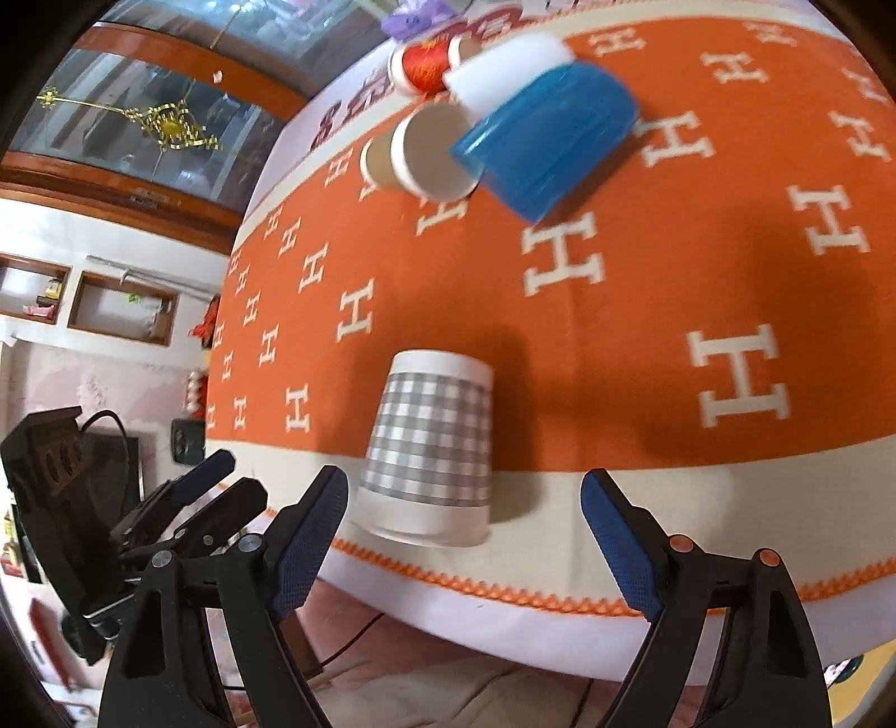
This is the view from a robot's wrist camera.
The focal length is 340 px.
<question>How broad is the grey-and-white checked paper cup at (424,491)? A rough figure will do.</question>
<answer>Somewhere near 6 centimetres.</answer>
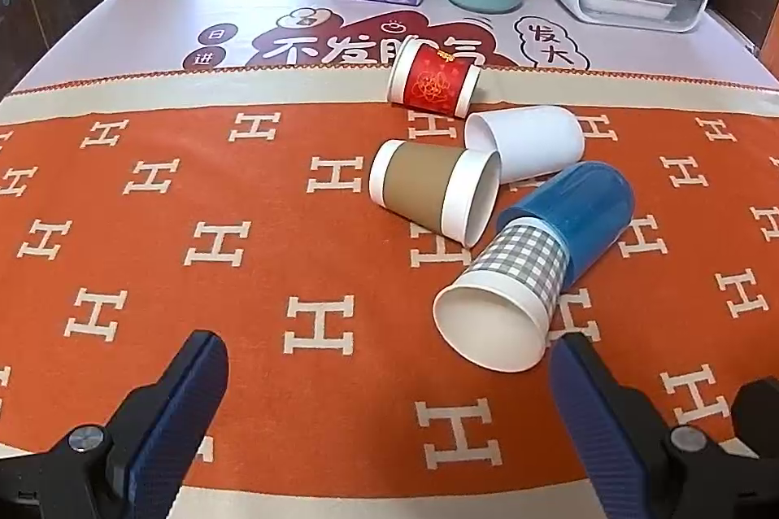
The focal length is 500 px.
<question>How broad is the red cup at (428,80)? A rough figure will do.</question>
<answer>Somewhere near 8 centimetres.</answer>
